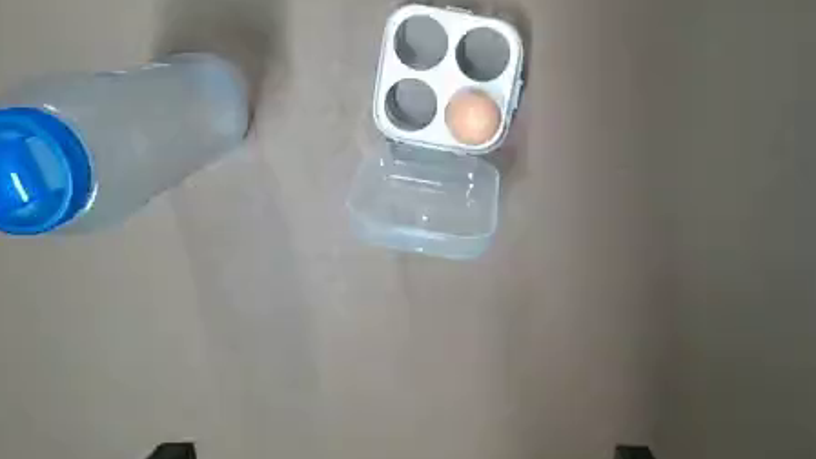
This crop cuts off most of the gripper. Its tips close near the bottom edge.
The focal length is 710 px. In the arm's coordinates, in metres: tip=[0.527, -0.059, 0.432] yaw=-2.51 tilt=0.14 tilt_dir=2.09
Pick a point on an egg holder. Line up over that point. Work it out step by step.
Egg holder: at (427, 193)
Spot straight below the gripper: (453, 152)
Gap right in the image ≈ -0.019 m
Gap up in the image ≈ -0.024 m
Image right, in the arm's axes = (cos(yaw), sin(yaw)) = (cos(-2.51), sin(-2.51)) = (-0.807, -0.590)
Image up, in the arm's axes = (-sin(yaw), cos(yaw)) = (0.590, -0.807)
Move = gap right × image right + gap up × image up = -0.019 × (-0.807, -0.590) + (-0.024) × (0.590, -0.807) = (0.001, 0.031) m
New position = tip + move = (0.527, -0.059) + (0.001, 0.031) = (0.528, -0.028) m
Length of the move = √(0.001² + 0.031²) = 0.031 m
Lined up before moving (within 0.02 m)? 0.031 ≥ 0.02, so no
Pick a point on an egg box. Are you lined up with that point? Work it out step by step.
Egg box: at (450, 62)
Spot straight below the gripper: (453, 152)
Gap right in the image ≈ -0.002 m
Gap up in the image ≈ 0.068 m
Image right, in the arm's axes = (cos(yaw), sin(yaw)) = (cos(-2.51), sin(-2.51)) = (-0.807, -0.590)
Image up, in the arm's axes = (-sin(yaw), cos(yaw)) = (0.590, -0.807)
Move = gap right × image right + gap up × image up = -0.002 × (-0.807, -0.590) + 0.068 × (0.590, -0.807) = (0.042, -0.054) m
New position = tip + move = (0.527, -0.059) + (0.042, -0.054) = (0.569, -0.113) m
Length of the move = √(0.042² + (-0.054)²) = 0.068 m
Lined up (within 0.02 m)? 0.068 ≥ 0.02, so no
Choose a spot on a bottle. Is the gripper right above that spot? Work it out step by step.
Bottle: at (70, 152)
Spot straight below the gripper: (453, 152)
Gap right in the image ≈ -0.184 m
Gap up in the image ≈ 0.036 m
Image right, in the arm's axes = (cos(yaw), sin(yaw)) = (cos(-2.51), sin(-2.51)) = (-0.807, -0.590)
Image up, in the arm's axes = (-sin(yaw), cos(yaw)) = (0.590, -0.807)
Move = gap right × image right + gap up × image up = -0.184 × (-0.807, -0.590) + 0.036 × (0.590, -0.807) = (0.170, 0.080) m
New position = tip + move = (0.527, -0.059) + (0.170, 0.080) = (0.697, 0.021) m
Length of the move = √(0.170² + 0.080²) = 0.188 m
Lined up (within 0.02 m)? 0.188 ≥ 0.02, so no
